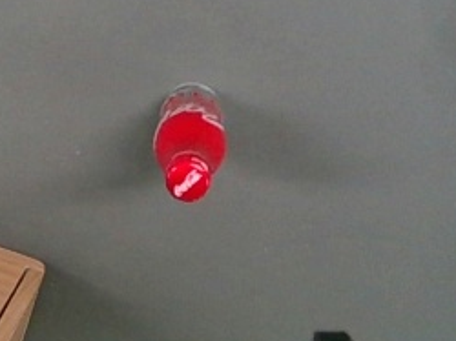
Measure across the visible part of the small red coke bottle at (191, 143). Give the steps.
Real span ≈ 5.0 cm
Edges: (154, 143), (225, 143)
Span in the image = 225 − 154 = 71 px
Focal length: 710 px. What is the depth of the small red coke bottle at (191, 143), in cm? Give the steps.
Distance from the camera = focal length × real span ÷ span in the image = 710 × 5.0 ÷ 71 = 50.0 cm
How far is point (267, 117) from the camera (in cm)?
60.9
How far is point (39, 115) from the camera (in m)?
0.619
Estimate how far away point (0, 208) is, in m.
0.639
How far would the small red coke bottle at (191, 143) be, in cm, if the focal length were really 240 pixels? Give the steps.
Distance from the camera = focal length × real span ÷ span in the image = 240 × 5.0 ÷ 71 = 16.9 cm
